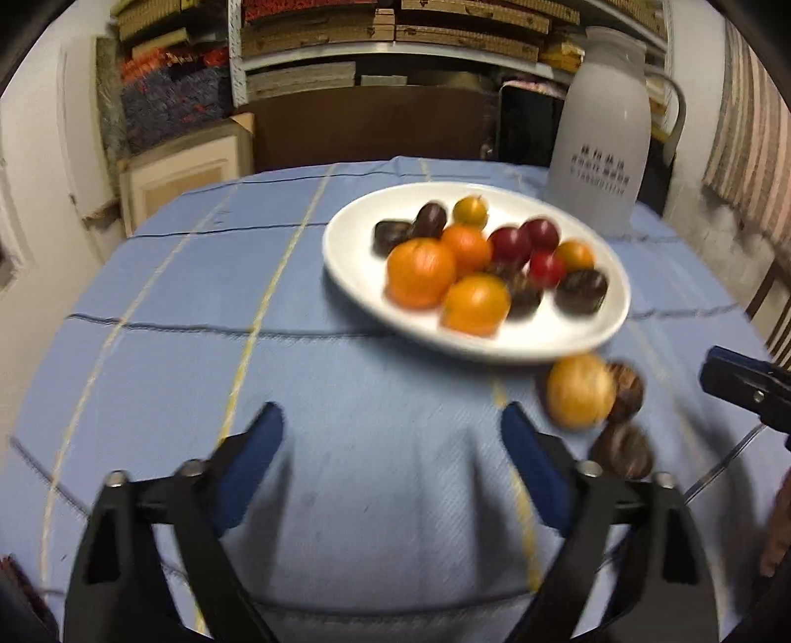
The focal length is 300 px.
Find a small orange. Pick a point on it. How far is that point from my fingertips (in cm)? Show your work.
Where the fingertips would meet: pixel (390, 404), depth ~ 13.1 cm
Small orange: pixel (421, 266), depth ~ 18.3 cm
Ahead = object depth - fingertip depth = 18.3 - 13.1 = 5.2 cm
Right of the fingertips ~ 1.9 cm
Down from the fingertips ~ -7.1 cm
Straight-line distance = sqrt(ahead**2 + right**2 + down**2) = sqrt(5.2**2 + 1.9**2 + (-7.1)**2) = 9.0 cm
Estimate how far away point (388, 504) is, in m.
0.124
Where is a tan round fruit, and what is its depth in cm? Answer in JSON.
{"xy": [581, 385], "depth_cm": 13.3}
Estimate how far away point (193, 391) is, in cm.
16.3
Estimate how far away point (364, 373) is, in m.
0.178
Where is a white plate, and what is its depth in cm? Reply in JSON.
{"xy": [545, 336], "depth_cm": 19.1}
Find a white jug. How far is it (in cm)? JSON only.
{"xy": [599, 155], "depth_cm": 26.1}
